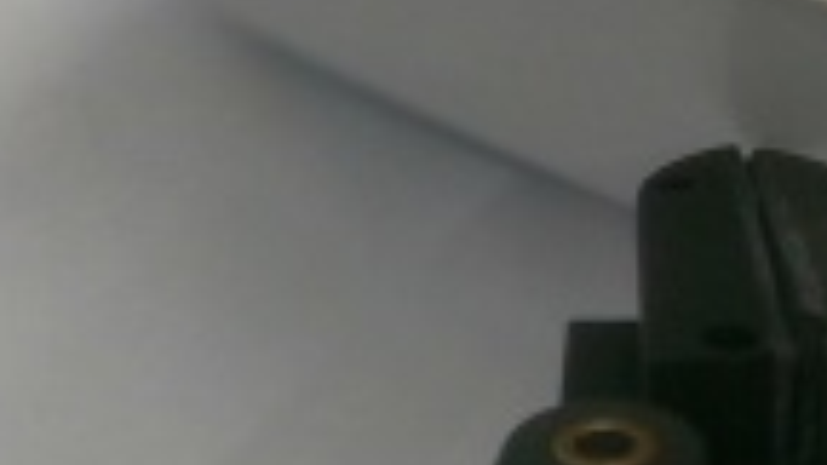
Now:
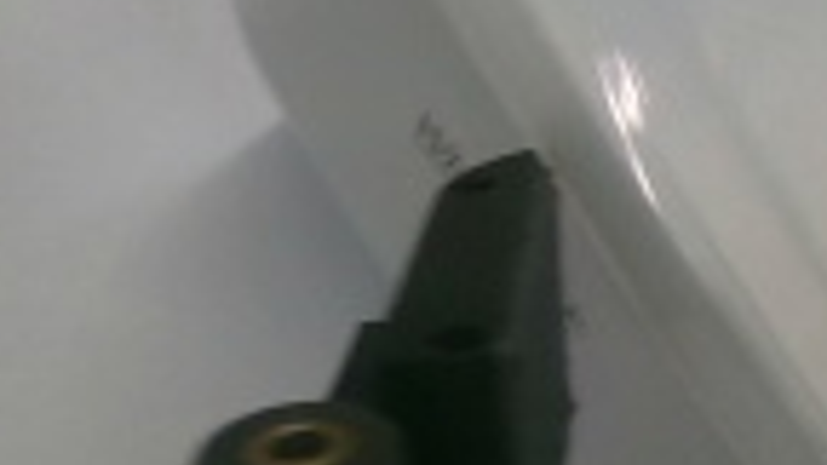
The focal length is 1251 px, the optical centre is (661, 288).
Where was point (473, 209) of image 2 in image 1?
on the gripper
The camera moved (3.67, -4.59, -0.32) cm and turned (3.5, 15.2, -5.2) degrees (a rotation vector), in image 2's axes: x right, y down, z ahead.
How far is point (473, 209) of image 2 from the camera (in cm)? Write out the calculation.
In image 1: it moves with the camera, so can't triangulate
Estimated depth ≈ 9.2 cm
